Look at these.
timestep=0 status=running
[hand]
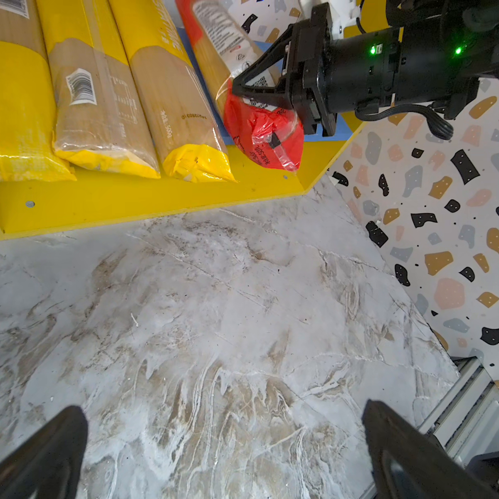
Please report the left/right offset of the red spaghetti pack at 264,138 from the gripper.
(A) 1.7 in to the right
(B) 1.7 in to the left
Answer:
(A)
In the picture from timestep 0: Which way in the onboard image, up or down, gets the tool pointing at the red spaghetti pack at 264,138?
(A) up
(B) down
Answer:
(A)
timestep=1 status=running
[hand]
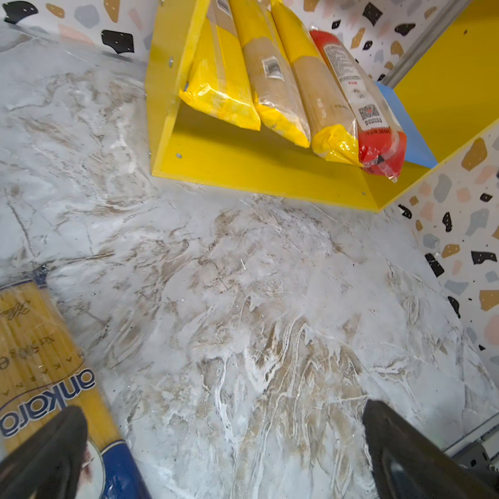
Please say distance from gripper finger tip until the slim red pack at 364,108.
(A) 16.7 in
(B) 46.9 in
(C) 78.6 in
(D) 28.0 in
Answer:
(A)
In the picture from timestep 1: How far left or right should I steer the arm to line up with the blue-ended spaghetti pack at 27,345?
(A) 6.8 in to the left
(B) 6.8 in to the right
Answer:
(A)
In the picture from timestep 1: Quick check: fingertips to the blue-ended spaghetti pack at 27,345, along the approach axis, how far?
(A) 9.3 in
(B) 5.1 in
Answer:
(B)
